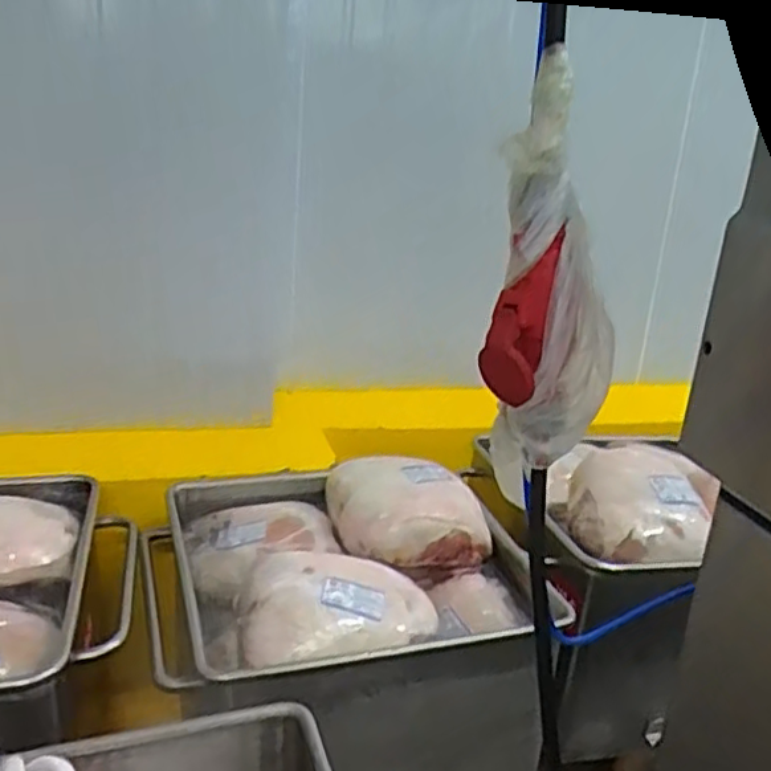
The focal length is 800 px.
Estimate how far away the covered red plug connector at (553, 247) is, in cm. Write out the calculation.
Opposite edges: (547, 48), (547, 469)
Physical size ≈ 35.0 cm
Size in the image = 469 − 48 = 421 px
Depth = focal length × physical size ÷ size in the image = 800 × 35.0 ÷ 421 = 66.5 cm
